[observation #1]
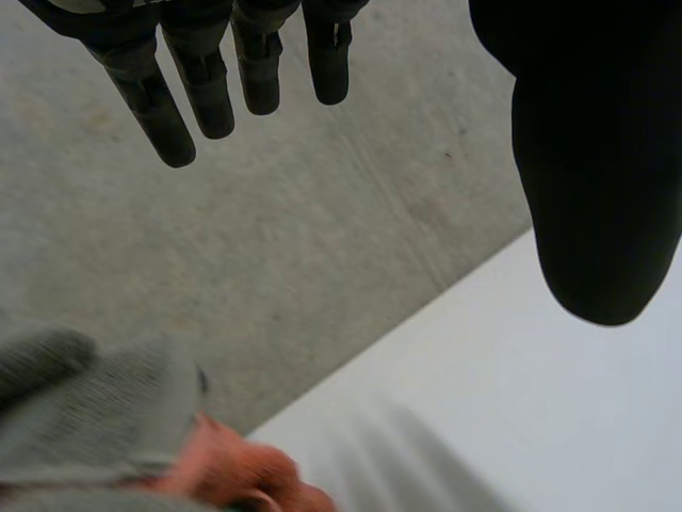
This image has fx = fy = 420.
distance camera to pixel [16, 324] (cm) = 45.5
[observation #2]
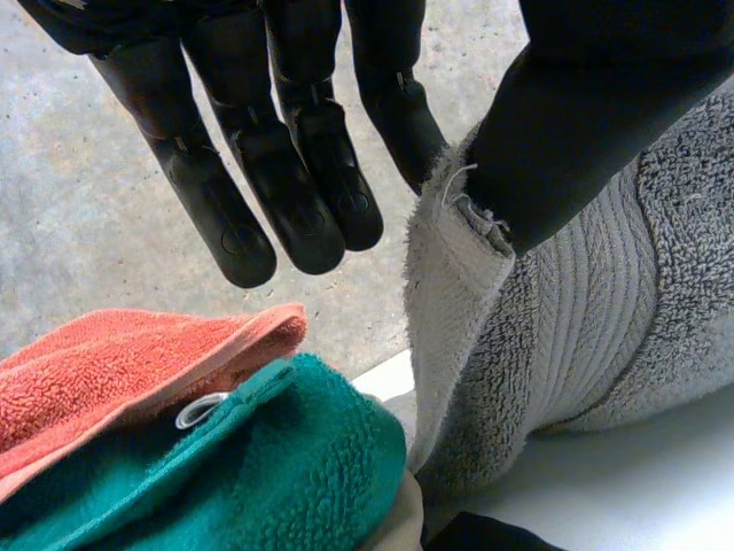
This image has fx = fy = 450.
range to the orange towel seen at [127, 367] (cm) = 18.5
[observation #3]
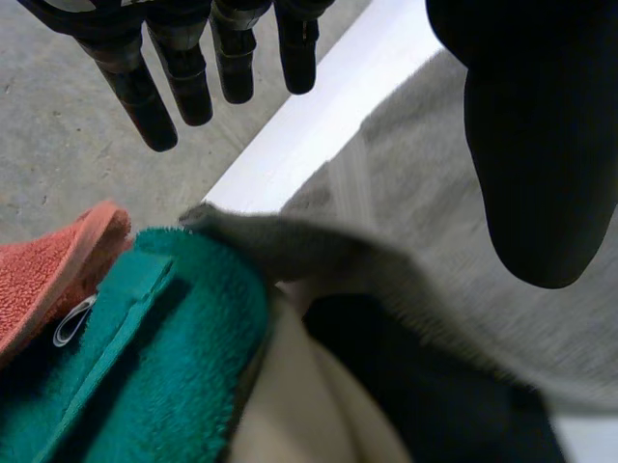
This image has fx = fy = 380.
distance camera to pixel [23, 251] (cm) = 16.6
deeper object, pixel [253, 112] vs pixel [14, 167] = pixel [253, 112]
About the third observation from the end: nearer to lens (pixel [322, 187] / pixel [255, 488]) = pixel [255, 488]
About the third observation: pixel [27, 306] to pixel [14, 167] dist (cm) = 40.5
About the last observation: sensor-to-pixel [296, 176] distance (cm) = 46.9
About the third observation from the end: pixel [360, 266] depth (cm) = 54.2
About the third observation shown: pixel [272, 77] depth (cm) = 65.5
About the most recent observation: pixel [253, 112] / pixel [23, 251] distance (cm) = 52.0
